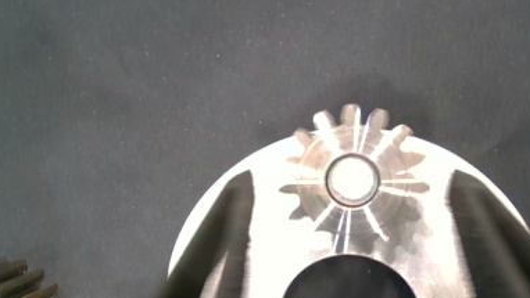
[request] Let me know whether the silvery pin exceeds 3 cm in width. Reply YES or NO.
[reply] NO
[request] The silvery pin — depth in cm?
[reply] 11.8
